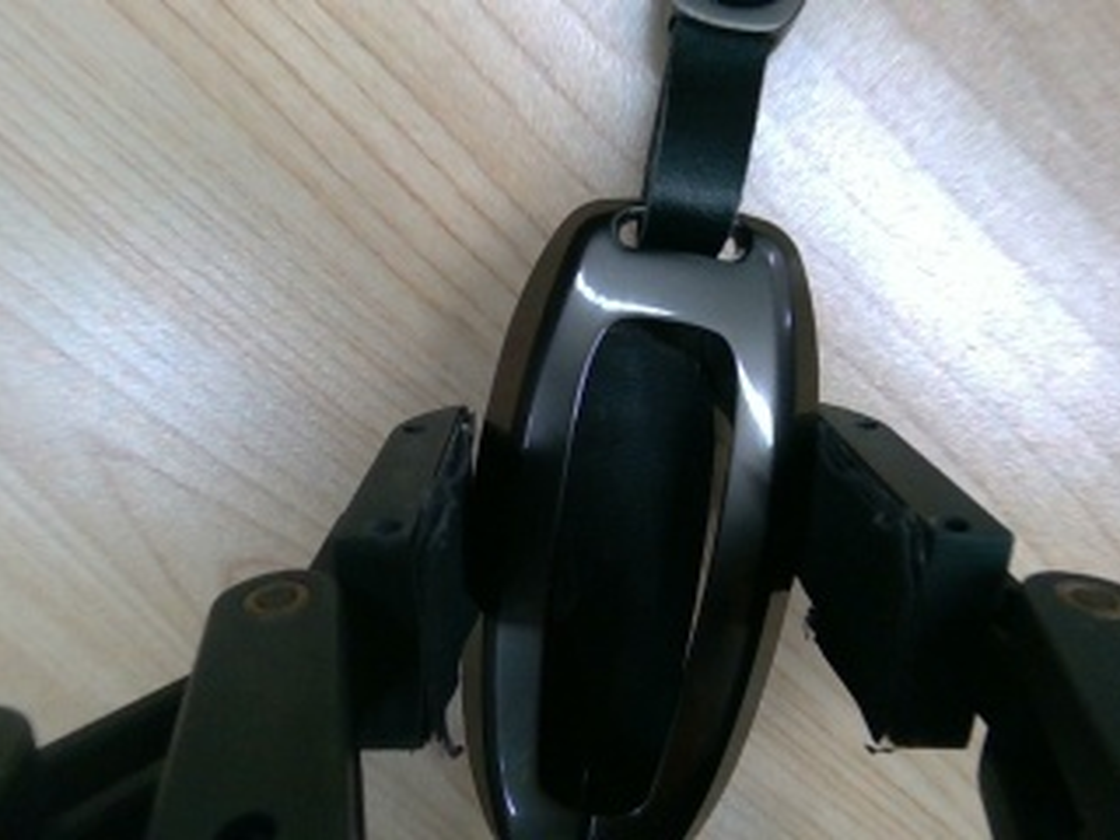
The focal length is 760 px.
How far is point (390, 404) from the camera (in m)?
0.121
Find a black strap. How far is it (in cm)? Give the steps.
Location: (719, 57)
Opposite edges: (657, 129), (750, 147)
Size in the image = sqrt((750 - 657)^2 + (147 - 129)^2) = 95 px
Real size ≈ 1.0 cm
Depth = focal length * real size / size in the image = 760 * 1.0 / 95 = 8.0 cm
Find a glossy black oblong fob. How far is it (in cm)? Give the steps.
Location: (635, 530)
Opposite edges: (473, 507), (796, 550)
Size in the image = sqrt((796 - 473)^2 + (550 - 507)^2) = 326 px
Real size ≈ 3.6 cm
Depth = focal length * real size / size in the image = 760 * 3.6 / 326 = 8.4 cm
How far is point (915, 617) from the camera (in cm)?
6.8
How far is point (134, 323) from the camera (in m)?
0.121
